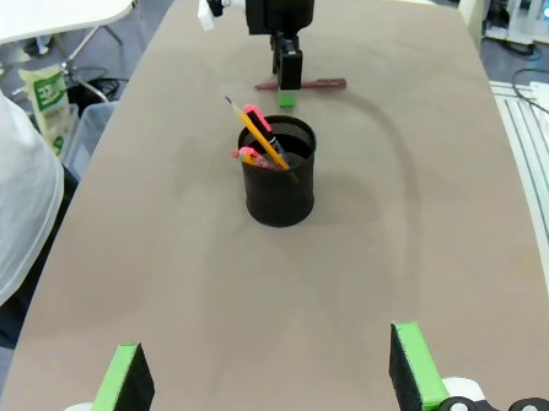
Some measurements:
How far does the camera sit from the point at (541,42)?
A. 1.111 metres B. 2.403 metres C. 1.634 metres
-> B
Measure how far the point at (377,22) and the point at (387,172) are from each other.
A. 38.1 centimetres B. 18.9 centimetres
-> A
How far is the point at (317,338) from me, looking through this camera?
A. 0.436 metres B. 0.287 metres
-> A
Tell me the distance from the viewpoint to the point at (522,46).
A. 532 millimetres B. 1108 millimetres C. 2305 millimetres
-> C
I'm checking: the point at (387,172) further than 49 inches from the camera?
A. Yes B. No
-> B
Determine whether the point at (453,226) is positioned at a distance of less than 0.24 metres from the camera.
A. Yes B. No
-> B
